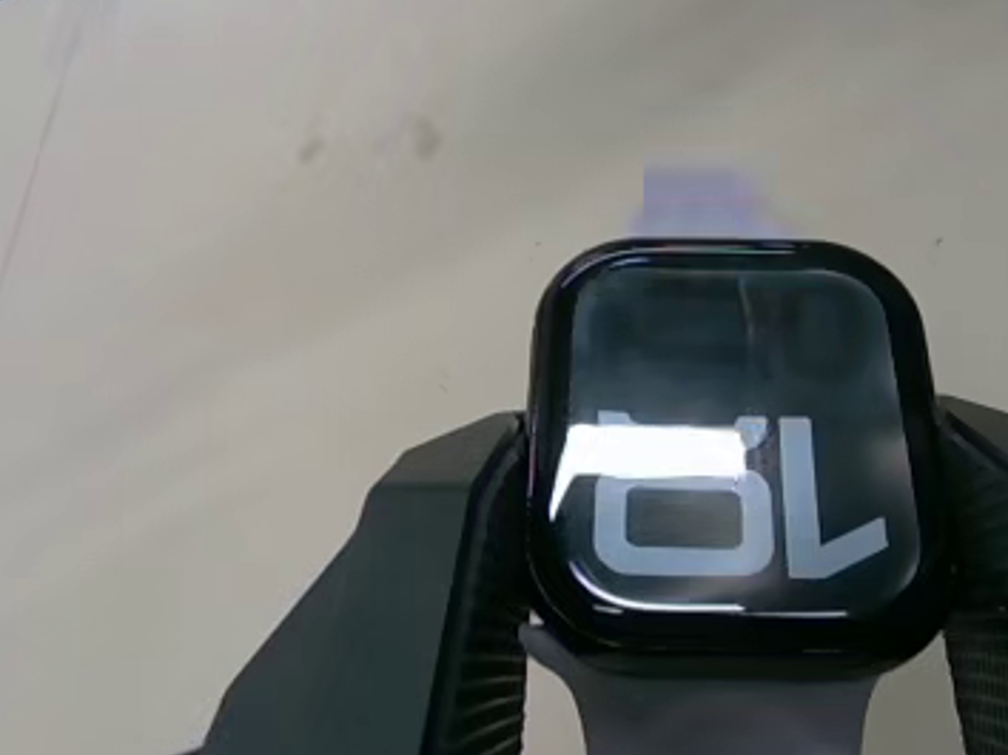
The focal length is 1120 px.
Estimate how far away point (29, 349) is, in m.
0.40
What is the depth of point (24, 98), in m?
0.58
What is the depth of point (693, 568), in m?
0.08
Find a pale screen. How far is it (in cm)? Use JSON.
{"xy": [738, 454], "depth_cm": 8.8}
